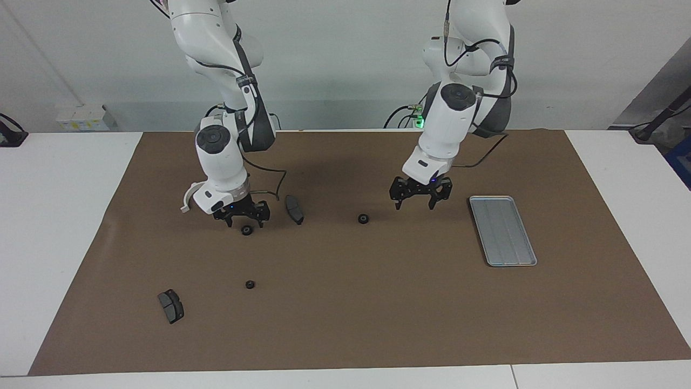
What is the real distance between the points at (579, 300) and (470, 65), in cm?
78.4
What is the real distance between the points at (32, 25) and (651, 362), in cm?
252.5
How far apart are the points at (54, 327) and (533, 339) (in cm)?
118.5
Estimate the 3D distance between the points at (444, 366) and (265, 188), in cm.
72.0
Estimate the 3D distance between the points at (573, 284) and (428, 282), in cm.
40.3
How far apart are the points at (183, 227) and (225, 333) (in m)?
0.355
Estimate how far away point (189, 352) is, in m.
0.792
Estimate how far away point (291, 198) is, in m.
1.055
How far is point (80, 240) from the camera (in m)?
0.960
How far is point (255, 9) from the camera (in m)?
1.478
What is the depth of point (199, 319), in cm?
84.0
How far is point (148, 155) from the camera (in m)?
1.161
